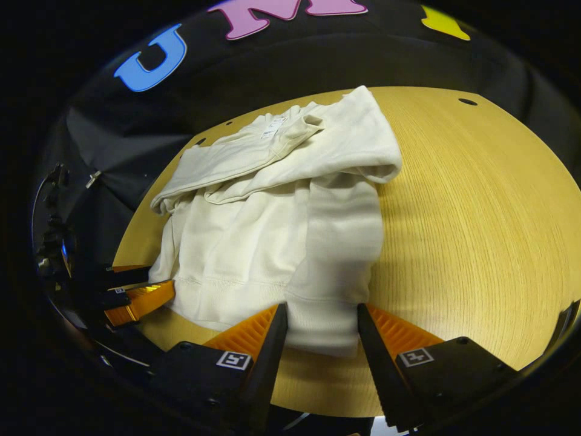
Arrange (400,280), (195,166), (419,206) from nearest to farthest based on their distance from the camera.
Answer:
(400,280) < (419,206) < (195,166)

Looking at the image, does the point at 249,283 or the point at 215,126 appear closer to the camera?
the point at 249,283

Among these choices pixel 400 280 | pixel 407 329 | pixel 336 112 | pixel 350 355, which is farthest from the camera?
pixel 336 112

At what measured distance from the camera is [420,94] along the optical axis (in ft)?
1.080

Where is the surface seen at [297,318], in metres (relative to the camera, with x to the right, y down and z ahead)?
(0.003, 0.092, 0.137)

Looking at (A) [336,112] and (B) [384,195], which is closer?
(B) [384,195]

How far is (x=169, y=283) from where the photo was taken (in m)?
0.206

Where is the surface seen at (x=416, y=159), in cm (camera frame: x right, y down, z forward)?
(16.2, -9.0, 20.4)

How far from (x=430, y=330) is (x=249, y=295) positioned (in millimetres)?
164

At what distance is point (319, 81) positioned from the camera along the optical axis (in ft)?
1.508

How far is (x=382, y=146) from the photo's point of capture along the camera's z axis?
0.539ft

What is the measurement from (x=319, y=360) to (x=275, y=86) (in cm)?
71.0

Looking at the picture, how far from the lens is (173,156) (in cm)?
71.8

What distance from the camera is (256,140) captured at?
0.386 m

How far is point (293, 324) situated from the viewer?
5.33 inches

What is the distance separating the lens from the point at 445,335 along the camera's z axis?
3.37 inches

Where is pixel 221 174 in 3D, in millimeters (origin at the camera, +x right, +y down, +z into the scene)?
(-108, -75, 279)

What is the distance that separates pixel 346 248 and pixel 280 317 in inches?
3.38

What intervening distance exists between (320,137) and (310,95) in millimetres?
391

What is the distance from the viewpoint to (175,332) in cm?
18.0

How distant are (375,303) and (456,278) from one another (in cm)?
7.6

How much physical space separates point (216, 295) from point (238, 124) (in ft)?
1.891
